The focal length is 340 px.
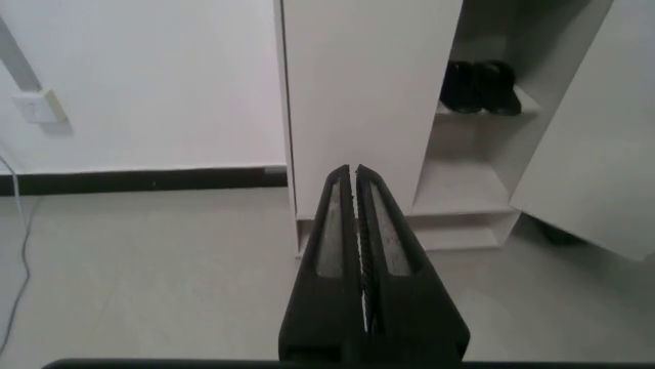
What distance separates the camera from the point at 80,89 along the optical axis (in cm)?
69.6

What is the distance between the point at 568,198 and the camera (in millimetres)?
598

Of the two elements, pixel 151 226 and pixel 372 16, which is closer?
pixel 372 16

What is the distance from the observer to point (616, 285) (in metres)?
0.721

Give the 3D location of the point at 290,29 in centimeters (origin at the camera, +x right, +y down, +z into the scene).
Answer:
(-4.5, -19.8, 41.6)

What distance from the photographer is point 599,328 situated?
648 millimetres

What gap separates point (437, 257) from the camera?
0.749 metres

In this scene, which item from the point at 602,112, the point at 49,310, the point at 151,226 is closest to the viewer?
the point at 602,112

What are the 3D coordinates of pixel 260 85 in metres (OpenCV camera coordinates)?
(-0.140, -0.220, 0.718)

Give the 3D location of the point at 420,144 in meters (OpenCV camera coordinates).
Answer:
(0.154, -0.074, 0.553)

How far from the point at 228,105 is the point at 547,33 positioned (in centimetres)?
62.1

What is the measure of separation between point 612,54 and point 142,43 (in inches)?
30.81

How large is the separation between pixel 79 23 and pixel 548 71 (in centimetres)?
84.6

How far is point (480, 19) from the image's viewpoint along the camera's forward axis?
670 mm

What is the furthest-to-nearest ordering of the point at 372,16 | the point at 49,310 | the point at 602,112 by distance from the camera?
the point at 49,310 → the point at 602,112 → the point at 372,16

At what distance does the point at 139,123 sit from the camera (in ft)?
2.465

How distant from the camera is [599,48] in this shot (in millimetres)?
470

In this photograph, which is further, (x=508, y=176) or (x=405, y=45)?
(x=508, y=176)

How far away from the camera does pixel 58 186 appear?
83.1 centimetres

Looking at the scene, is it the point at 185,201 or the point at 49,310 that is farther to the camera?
the point at 185,201

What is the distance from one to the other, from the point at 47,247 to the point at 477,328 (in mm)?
933

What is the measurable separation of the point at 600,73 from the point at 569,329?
0.473 meters

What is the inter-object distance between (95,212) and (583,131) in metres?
1.027
